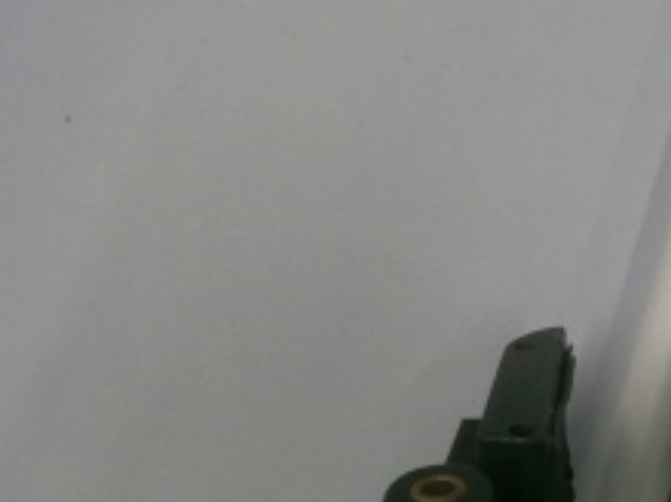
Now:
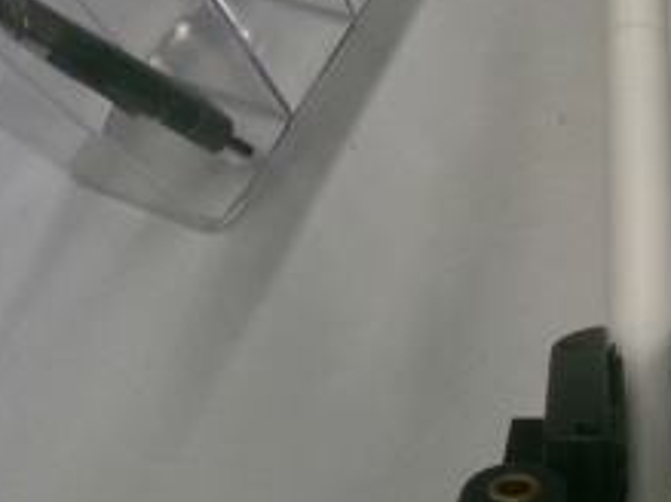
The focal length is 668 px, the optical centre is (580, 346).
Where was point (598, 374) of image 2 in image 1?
on the gripper
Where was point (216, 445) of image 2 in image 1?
out of view
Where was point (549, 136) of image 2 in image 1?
out of view
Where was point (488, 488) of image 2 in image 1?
on the gripper
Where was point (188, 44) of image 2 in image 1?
out of view
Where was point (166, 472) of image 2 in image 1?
out of view
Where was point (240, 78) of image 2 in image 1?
out of view
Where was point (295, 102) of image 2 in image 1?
out of view
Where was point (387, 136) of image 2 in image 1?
out of view
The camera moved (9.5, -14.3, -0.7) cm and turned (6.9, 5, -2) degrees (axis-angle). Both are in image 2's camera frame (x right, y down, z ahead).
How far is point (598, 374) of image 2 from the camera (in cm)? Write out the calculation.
In image 1: it moves with the camera, so can't triangulate
Depth by eye ~ 9.2 cm
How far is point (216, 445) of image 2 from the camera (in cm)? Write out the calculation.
In image 1: out of view, so can't triangulate
Depth by eye ~ 17.6 cm
